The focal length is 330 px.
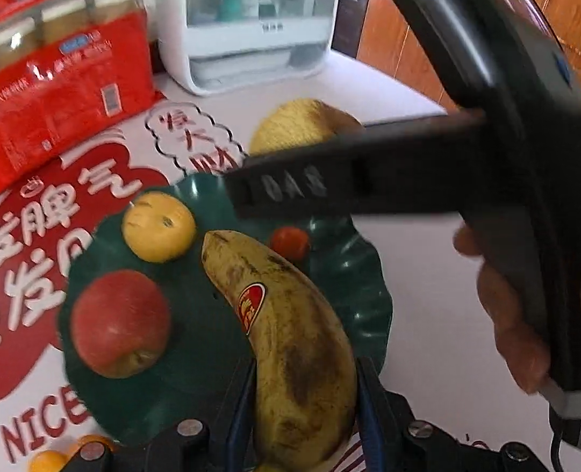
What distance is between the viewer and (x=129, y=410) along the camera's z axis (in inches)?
6.37

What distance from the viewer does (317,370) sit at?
0.091m

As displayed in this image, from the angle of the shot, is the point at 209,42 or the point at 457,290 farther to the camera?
the point at 209,42

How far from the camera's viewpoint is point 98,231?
9.40 inches

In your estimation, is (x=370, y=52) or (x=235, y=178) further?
(x=370, y=52)

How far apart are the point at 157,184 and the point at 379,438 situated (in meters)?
0.312

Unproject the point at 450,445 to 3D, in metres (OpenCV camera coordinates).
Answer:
(0.039, 0.050, 0.061)

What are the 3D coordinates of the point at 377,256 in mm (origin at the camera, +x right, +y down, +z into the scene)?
(64, 15, 240)

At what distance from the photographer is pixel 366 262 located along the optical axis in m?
0.239

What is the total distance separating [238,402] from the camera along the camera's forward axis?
0.279ft

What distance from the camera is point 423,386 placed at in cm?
20.6

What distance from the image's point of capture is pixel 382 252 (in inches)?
11.13

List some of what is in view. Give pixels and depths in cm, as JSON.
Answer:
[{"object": "dark green plate", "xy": [356, 317], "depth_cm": 21.4}, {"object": "pear", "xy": [296, 125], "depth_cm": 15.2}, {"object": "spotted banana", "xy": [286, 328], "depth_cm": 10.1}, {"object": "red apple", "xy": [120, 322], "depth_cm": 15.7}, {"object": "small red fruit", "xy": [291, 241], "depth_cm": 24.5}]

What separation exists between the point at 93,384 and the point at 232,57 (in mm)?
425

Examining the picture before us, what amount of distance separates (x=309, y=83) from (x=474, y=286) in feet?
1.302

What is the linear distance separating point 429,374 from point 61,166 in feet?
1.477

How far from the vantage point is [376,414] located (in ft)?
0.258

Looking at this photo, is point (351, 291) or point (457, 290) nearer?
point (351, 291)
